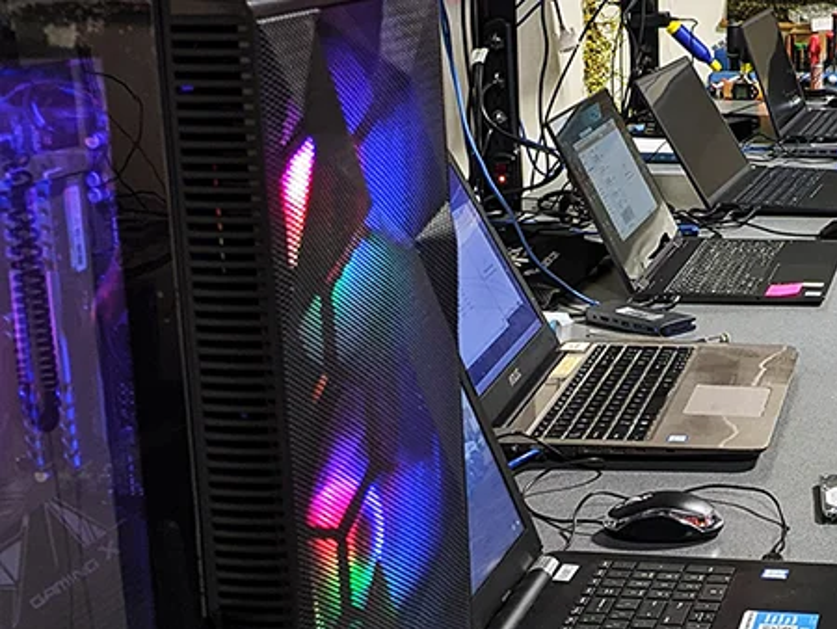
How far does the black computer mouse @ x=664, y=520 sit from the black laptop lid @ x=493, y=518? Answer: 17 cm
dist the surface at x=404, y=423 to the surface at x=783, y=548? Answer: 69 cm
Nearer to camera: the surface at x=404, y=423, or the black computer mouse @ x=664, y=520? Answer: the surface at x=404, y=423
